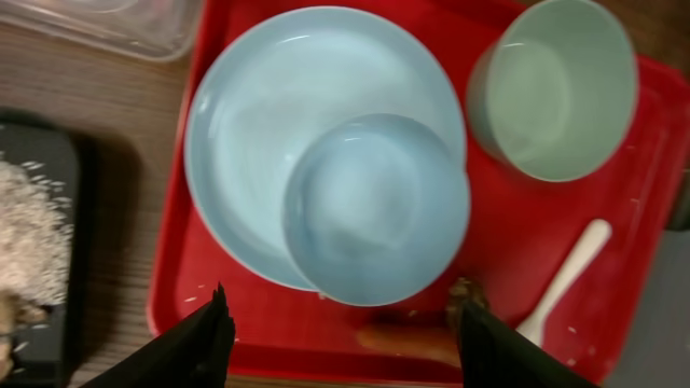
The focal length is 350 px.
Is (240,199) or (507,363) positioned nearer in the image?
(507,363)

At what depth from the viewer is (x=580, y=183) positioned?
0.305 meters

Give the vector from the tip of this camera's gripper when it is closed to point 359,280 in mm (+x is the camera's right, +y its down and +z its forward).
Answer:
(11, 27, 151)

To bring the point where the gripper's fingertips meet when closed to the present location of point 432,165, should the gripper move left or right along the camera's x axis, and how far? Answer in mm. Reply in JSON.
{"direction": "right", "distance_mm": 61}

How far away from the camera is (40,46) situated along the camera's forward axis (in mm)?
203

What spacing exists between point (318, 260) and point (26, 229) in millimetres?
179

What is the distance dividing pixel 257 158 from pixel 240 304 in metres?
0.106

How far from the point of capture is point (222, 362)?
0.293 feet

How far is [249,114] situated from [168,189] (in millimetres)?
69

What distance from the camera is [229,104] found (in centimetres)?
22.4

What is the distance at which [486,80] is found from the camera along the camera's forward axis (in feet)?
0.772

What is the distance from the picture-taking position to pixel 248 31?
0.684ft

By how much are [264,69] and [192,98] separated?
0.049 meters

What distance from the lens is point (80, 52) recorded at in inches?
8.20

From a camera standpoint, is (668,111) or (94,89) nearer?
(94,89)

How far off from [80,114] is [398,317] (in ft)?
0.865

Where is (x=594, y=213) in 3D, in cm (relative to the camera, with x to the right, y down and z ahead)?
(22.6, 1.7, 31.4)

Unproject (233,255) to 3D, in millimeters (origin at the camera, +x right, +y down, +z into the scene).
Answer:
(-72, 39, 225)

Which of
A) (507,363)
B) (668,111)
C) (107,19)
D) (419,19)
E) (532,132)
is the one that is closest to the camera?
(507,363)

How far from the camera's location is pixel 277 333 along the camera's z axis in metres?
0.262

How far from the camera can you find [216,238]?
22.2 centimetres

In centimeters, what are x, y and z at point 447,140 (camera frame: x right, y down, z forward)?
(7.5, -4.0, 25.5)

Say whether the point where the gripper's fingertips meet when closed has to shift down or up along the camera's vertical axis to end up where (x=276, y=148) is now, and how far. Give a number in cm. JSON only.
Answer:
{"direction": "up", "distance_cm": 6.6}

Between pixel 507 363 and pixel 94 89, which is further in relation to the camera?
pixel 94 89

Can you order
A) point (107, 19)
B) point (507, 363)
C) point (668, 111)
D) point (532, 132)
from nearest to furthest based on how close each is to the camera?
1. point (507, 363)
2. point (107, 19)
3. point (532, 132)
4. point (668, 111)

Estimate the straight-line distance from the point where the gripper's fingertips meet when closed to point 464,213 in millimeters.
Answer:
154

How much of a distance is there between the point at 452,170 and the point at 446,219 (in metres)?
0.036
